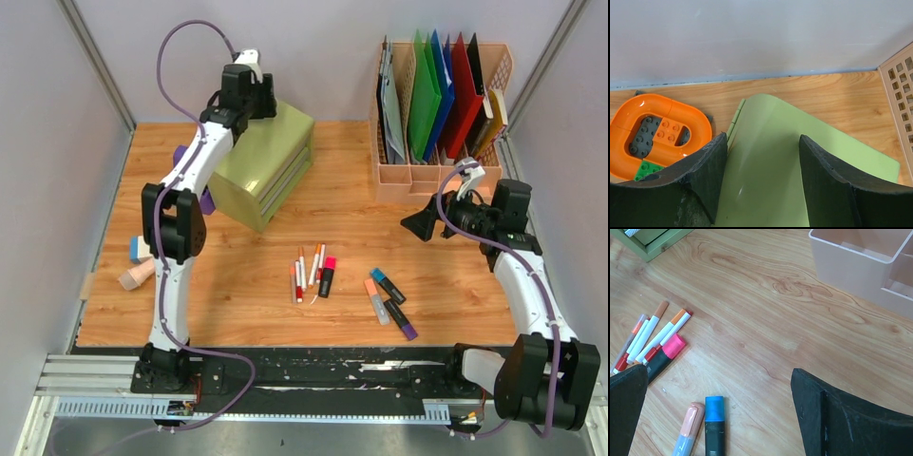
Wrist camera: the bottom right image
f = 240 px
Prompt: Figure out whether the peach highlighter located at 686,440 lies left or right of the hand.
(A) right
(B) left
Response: (B) left

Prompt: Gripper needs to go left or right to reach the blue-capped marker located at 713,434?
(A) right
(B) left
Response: (B) left

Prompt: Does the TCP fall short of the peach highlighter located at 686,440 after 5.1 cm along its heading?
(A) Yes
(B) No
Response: (B) No

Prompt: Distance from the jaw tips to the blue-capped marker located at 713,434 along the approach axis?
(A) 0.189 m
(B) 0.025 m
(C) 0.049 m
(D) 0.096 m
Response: (B) 0.025 m

